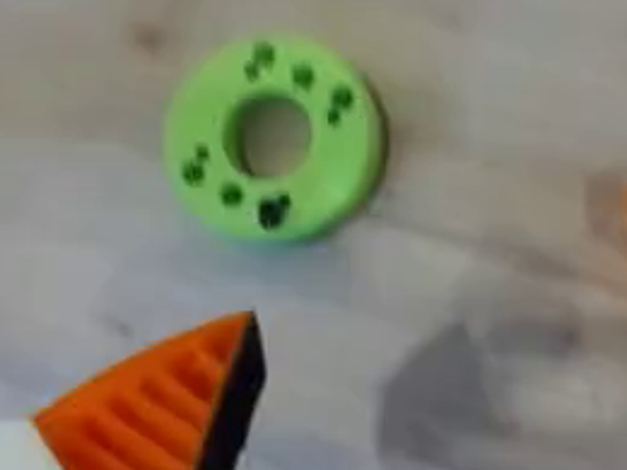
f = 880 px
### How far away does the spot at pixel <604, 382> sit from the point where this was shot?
0.339 metres

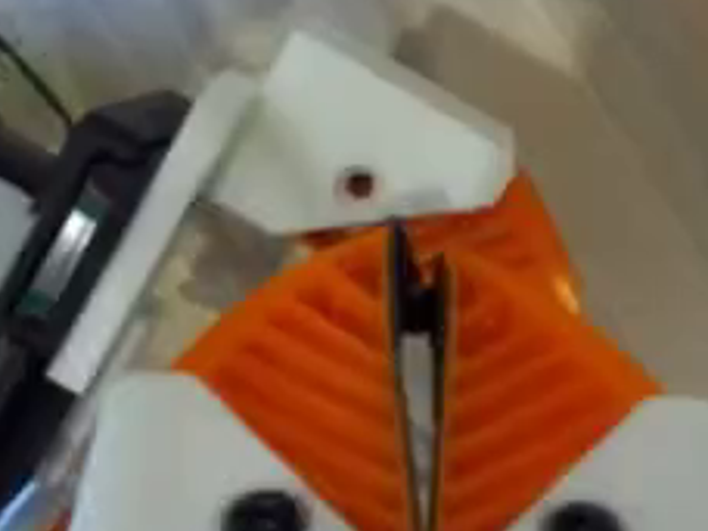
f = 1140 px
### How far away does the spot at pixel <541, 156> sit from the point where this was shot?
0.396 metres

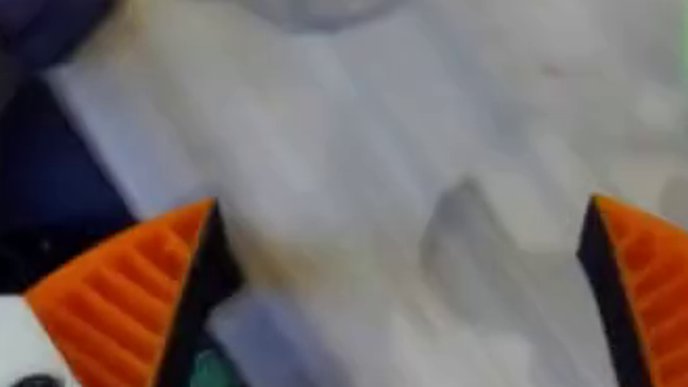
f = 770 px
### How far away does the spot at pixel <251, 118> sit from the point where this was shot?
0.422 metres

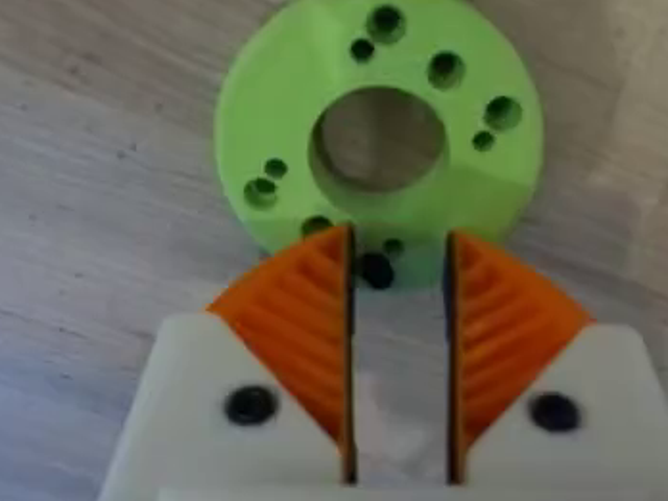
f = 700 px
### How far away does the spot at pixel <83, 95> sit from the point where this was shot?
0.206 metres

